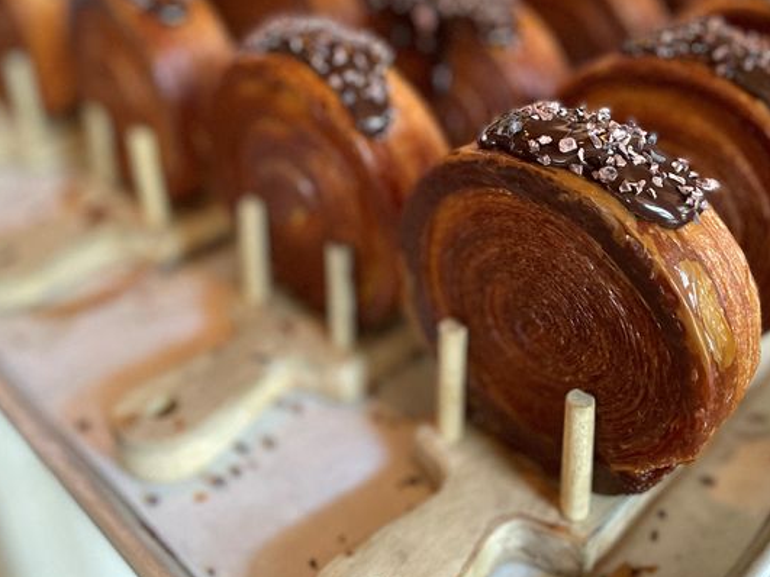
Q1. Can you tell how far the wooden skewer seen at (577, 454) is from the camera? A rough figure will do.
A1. approximately 37 cm

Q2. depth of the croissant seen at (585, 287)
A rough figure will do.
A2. approximately 36 cm

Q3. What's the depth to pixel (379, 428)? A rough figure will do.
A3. approximately 44 cm

